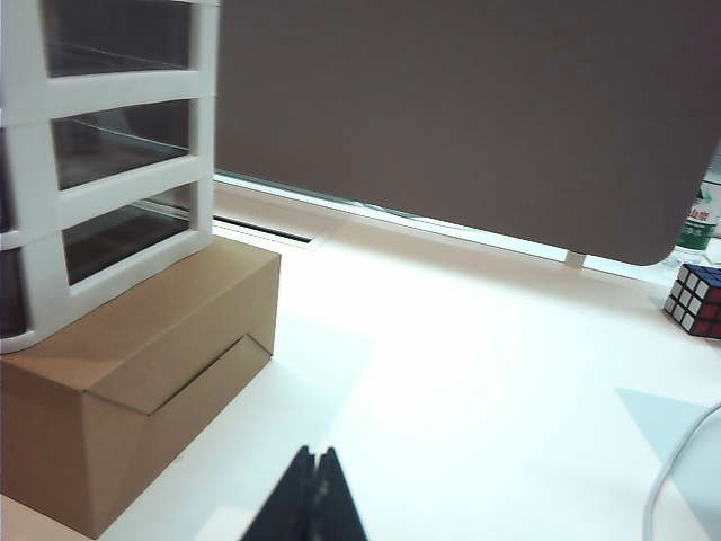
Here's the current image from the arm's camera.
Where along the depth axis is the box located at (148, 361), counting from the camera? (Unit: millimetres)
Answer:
Approx. 248 millimeters.
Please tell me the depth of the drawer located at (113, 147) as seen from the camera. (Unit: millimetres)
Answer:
Approx. 267 millimeters.
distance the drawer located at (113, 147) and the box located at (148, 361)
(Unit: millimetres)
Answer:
Approx. 112 millimeters.
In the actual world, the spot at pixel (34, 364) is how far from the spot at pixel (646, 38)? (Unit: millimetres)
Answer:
Approx. 581 millimeters.
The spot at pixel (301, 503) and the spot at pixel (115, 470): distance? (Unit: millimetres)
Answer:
Approx. 205 millimeters.
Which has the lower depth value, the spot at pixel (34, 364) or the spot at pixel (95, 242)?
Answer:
The spot at pixel (34, 364).
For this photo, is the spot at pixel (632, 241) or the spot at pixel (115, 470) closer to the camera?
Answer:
The spot at pixel (115, 470).
